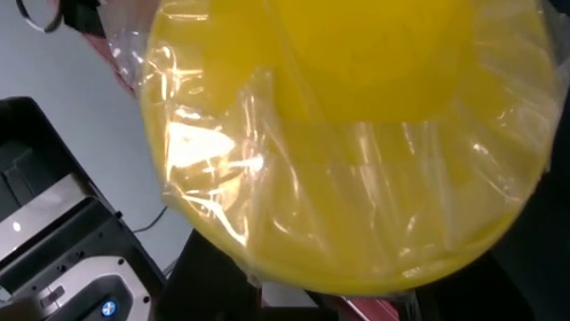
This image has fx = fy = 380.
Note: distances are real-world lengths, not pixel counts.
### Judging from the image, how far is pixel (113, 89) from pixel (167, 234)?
About 0.73 m.

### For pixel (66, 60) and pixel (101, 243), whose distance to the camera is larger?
Pixel (66, 60).

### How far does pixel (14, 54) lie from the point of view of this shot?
About 1.85 m.

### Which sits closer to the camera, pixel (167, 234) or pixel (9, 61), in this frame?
Pixel (167, 234).

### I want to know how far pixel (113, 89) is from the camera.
About 1.63 m.

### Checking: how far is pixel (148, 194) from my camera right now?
About 1.41 m.

